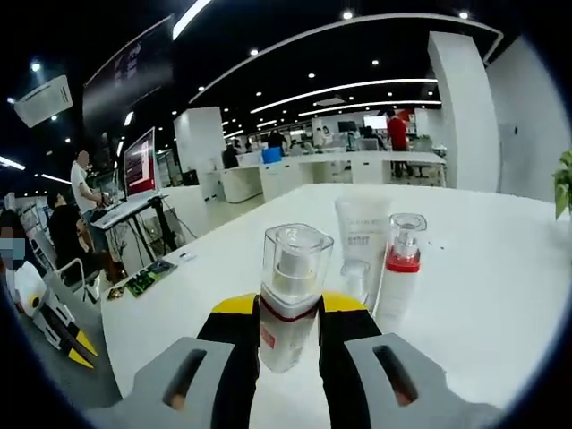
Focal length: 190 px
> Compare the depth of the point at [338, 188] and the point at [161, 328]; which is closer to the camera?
point at [161, 328]
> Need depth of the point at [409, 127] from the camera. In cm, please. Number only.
481.4
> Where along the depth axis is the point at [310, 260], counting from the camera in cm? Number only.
8.4
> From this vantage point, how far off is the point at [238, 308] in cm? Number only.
8.9
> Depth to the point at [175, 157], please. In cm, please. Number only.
490.5
